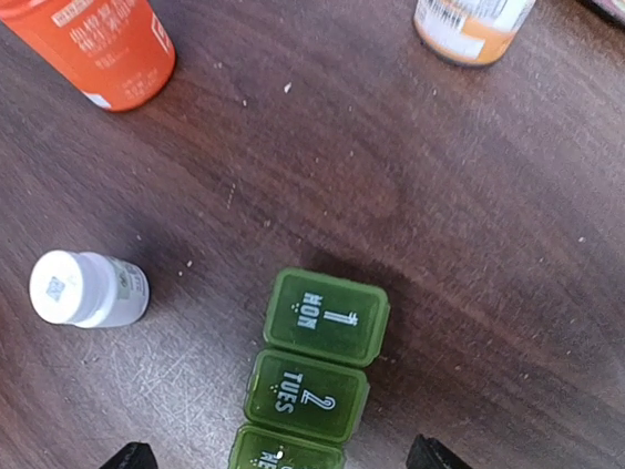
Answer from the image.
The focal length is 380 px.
Getting the TCP in line with the green pill box at (323, 316) takes 1.4 cm right and 1.9 cm up.
The hand-frame displacement from the fingertips to the lid at (62, 279) is 7.4 cm left, 3.6 cm up and 3.9 cm forward.
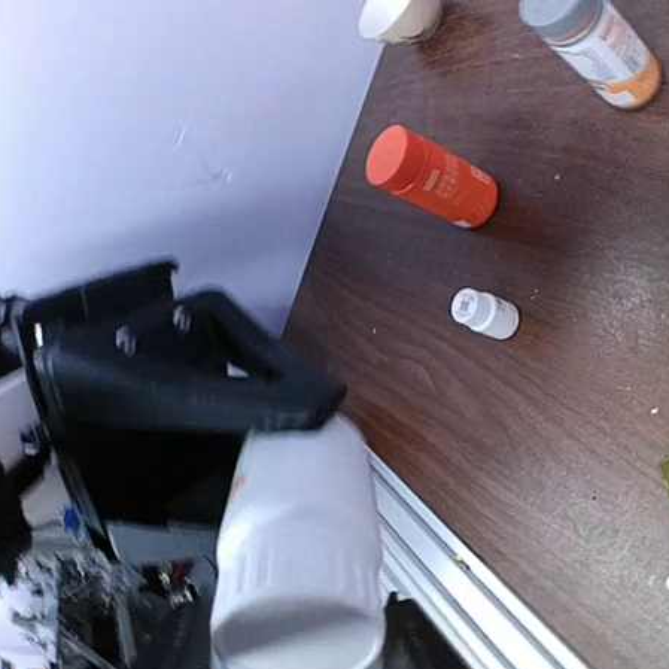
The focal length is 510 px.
Getting the TCP in line with the bottle at (410, 167) takes 8.9 cm right and 7.2 cm up.
